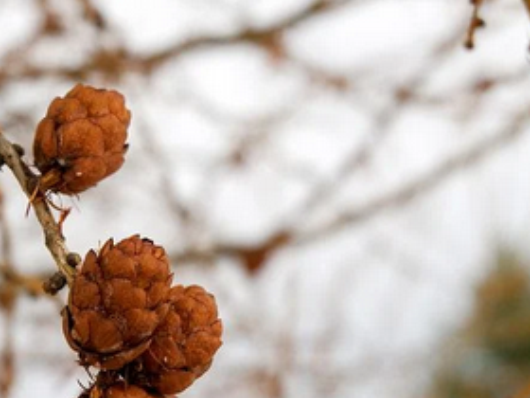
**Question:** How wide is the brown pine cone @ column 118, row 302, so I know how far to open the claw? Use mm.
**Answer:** approx. 19 millimeters

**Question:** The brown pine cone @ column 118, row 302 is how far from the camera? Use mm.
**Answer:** approx. 338 millimeters

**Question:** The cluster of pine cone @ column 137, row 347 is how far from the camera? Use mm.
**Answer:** approx. 344 millimeters

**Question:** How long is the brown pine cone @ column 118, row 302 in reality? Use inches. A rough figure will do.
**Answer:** approx. 1 inch

